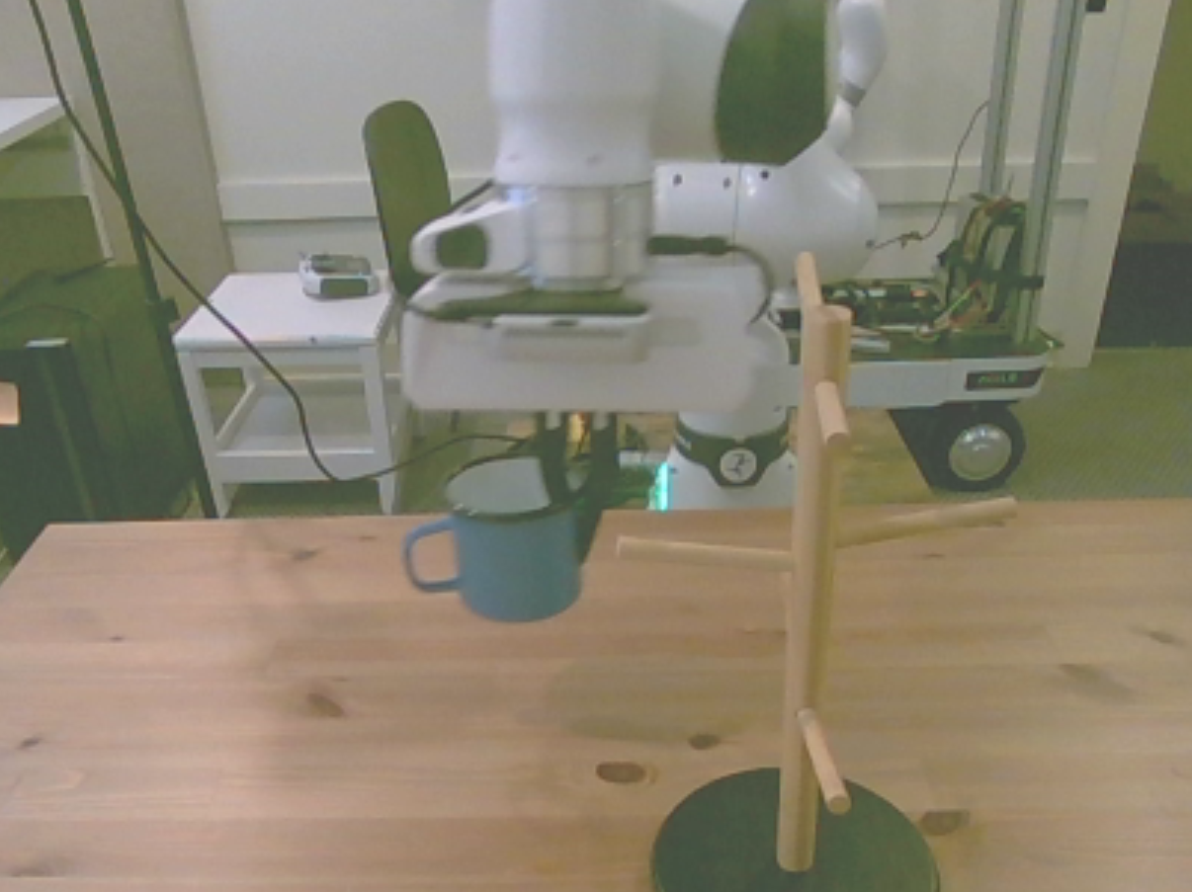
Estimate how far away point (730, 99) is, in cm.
62.0
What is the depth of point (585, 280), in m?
0.61
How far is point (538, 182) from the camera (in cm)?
58.7
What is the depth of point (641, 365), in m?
0.65
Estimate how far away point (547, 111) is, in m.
0.57
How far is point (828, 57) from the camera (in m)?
0.62
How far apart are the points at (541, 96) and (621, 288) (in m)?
0.11
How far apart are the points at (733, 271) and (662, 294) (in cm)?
4.3
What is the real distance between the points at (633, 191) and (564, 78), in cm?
6.6
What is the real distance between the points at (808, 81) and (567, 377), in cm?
20.3
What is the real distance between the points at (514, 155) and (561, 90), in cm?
4.4
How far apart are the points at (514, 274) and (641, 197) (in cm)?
7.8
